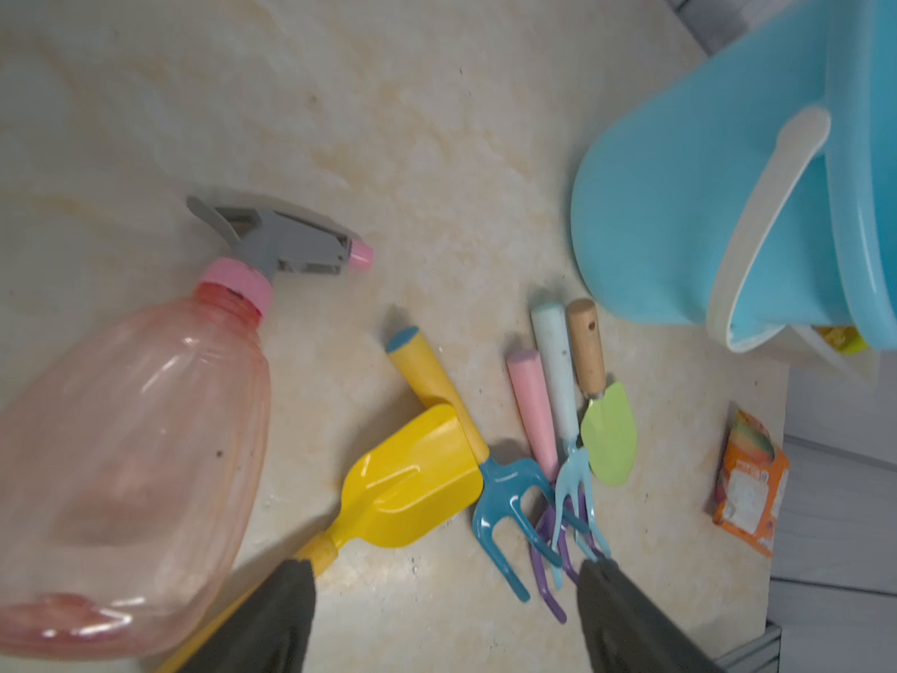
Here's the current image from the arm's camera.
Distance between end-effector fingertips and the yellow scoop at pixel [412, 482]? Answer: 0.145 m in a straight line.
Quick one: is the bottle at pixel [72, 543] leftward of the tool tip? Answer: Yes.
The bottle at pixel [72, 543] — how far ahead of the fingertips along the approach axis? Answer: It's 0.013 m.
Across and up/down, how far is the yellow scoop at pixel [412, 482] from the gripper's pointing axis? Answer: Shift 0.014 m to the left and 0.086 m down.
